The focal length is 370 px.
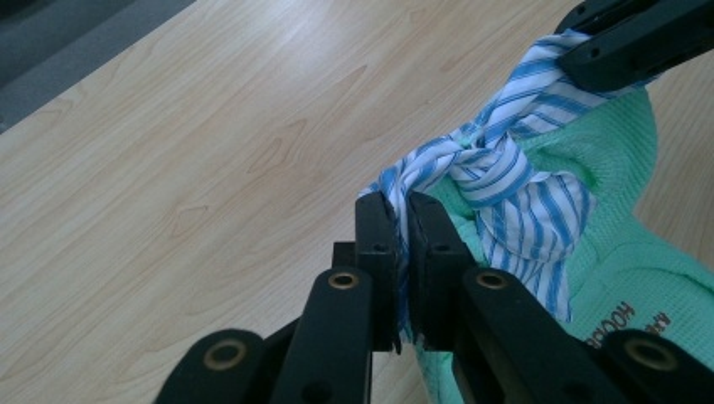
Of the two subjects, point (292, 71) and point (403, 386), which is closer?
point (403, 386)

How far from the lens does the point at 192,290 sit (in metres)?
0.236

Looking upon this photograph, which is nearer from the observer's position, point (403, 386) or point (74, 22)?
point (403, 386)

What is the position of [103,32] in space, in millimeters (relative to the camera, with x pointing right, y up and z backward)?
(-817, 546, -1167)

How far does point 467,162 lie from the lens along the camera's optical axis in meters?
0.103

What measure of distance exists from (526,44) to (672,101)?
11.5 cm

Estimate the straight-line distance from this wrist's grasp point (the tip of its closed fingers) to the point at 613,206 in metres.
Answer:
0.100

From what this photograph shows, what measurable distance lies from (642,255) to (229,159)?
27.6 cm

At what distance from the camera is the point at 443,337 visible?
76 mm

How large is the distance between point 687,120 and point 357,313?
0.325 m

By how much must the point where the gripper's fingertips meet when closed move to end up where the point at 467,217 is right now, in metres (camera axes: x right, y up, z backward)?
(0.026, 0.002, -0.006)

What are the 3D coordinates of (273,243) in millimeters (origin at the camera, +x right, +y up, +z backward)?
(-56, -28, -246)

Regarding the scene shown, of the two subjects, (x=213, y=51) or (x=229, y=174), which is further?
(x=213, y=51)

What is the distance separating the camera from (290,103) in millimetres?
294

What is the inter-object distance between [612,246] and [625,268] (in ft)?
0.044

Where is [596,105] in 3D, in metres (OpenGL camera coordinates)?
(0.086, 0.035, -0.131)

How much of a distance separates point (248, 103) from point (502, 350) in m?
0.287

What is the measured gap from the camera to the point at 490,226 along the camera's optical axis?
0.387 ft

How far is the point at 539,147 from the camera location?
126 mm

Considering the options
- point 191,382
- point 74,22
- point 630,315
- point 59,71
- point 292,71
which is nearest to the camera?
point 191,382

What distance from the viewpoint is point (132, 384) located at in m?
0.216

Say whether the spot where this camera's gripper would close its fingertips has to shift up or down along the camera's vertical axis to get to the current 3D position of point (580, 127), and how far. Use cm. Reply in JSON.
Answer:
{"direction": "up", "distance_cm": 3.4}

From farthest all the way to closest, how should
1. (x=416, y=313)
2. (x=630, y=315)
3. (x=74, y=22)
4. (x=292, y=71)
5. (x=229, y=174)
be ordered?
(x=74, y=22) → (x=292, y=71) → (x=229, y=174) → (x=630, y=315) → (x=416, y=313)

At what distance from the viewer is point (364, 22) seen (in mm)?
326

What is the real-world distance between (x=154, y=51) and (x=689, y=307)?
1.420 ft

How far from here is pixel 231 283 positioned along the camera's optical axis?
23.7 centimetres

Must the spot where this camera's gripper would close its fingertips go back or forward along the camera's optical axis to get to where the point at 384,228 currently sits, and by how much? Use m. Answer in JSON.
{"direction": "back", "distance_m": 0.033}
